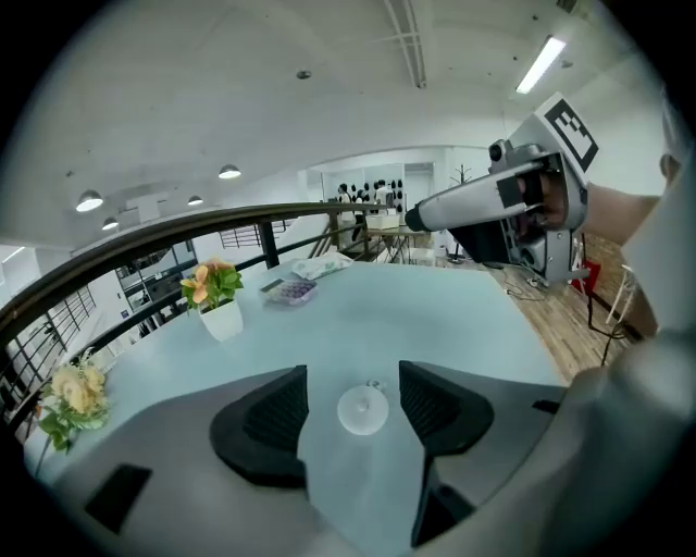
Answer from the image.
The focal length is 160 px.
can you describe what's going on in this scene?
a gripper with black fingers is pointing at a small, round, whitish object on a pale blue table, with flowers and a few other items further back. on the right, someone's hand is holding another gripper-like device with a black and white marker on it. behind the table there's a dark railing and a bright white room with hanging lamps and some people in the distance.
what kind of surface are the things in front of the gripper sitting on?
they're on a smooth, pale blue tabletop.
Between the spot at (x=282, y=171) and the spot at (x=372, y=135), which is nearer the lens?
The spot at (x=372, y=135)
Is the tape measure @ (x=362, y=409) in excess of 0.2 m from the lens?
Nope
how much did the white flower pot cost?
i can't tell the price of the pot from a photo.
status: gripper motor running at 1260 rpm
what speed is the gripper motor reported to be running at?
1260 rpm
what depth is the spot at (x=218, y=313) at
Approximately 0.23 m
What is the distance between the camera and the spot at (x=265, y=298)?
Approximately 0.38 m
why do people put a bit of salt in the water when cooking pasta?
it seasons the pasta from the inside as it soaks up the water.
